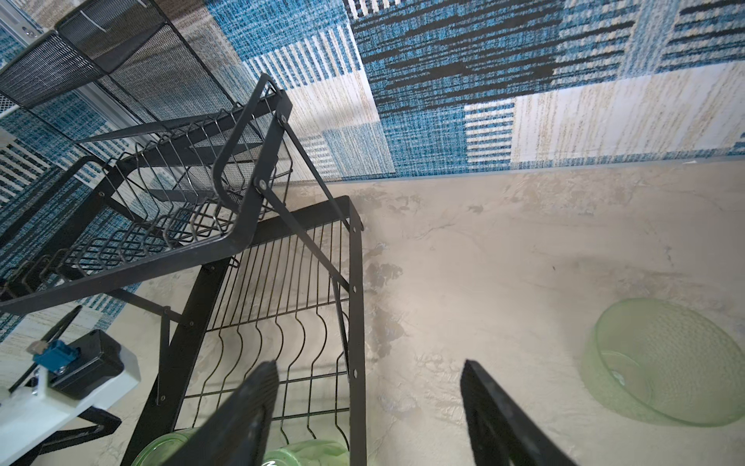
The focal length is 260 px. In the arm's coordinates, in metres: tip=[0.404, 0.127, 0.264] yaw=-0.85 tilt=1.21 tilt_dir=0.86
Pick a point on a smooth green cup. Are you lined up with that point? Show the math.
Smooth green cup: pixel (668, 387)
Spot straight below the gripper: (448, 440)
Offset right in the image ≈ 0.204 m
Offset up in the image ≈ 0.030 m
Image right, in the arm's axes = (cos(yaw), sin(yaw)) = (cos(-0.85), sin(-0.85)) = (0.660, -0.751)
Image up, in the arm's axes = (-sin(yaw), cos(yaw)) = (0.751, 0.660)
Move = offset right · image right + offset up · image up = 0.204 · (0.660, -0.751) + 0.030 · (0.751, 0.660) = (0.157, -0.133) m
Goal = tip + move = (0.404, 0.127) + (0.157, -0.133) = (0.561, -0.006) m
Length of the move = √(0.157² + (-0.133)²) = 0.206 m
Lined up (within 0.02 m)? 0.206 ≥ 0.02, so no
